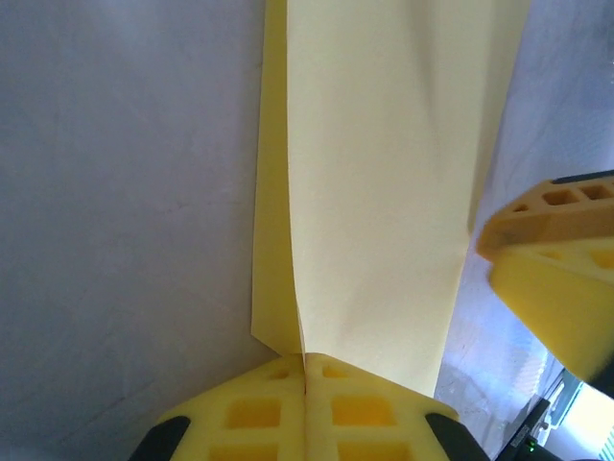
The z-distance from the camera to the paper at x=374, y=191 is 9.8 centimetres.
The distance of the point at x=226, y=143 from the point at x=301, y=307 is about 4.6 centimetres.
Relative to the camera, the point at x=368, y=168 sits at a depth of 9.4 centimetres.
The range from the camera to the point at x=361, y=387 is 7.3 centimetres.
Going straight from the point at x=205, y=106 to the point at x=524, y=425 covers 53.7 centimetres.
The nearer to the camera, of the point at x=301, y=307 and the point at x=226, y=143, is the point at x=226, y=143.
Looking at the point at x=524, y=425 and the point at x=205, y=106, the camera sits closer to the point at x=205, y=106.
